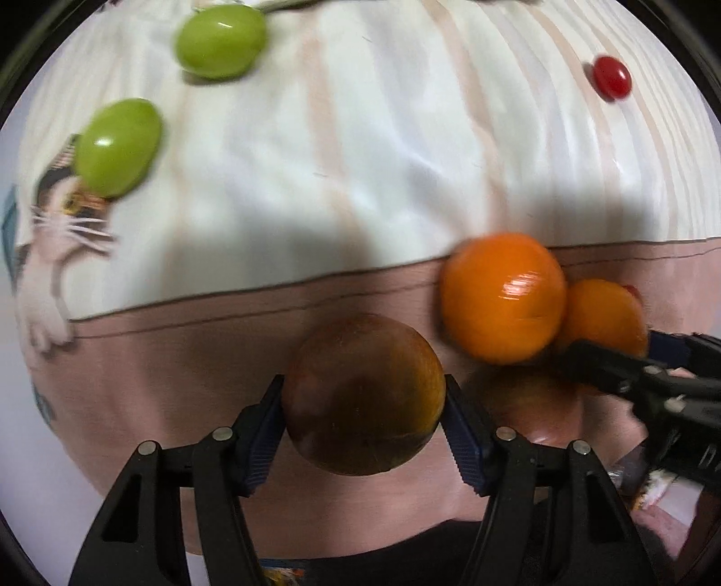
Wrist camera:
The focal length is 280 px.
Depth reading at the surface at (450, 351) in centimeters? Somewhere near 12.3 centimetres.
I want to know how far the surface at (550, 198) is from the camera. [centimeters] The surface at (550, 198) sits about 10.5 centimetres away.
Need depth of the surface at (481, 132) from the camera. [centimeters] 10.2 centimetres from the camera.
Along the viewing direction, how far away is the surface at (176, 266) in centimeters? Close to 10.4 centimetres.
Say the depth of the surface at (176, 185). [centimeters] Roughly 10.0 centimetres.
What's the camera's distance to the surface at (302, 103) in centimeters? 9.9 centimetres from the camera.
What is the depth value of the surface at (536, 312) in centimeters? Somewhere near 9.2 centimetres.
